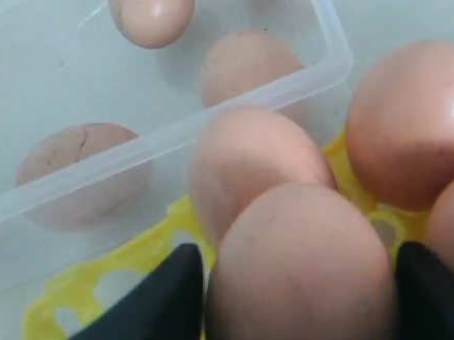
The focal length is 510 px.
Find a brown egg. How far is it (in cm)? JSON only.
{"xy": [302, 306], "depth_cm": 8.9}
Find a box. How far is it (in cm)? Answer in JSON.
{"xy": [54, 66], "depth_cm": 31.4}
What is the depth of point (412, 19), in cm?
24.0
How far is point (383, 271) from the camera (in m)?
0.098
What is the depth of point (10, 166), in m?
0.279
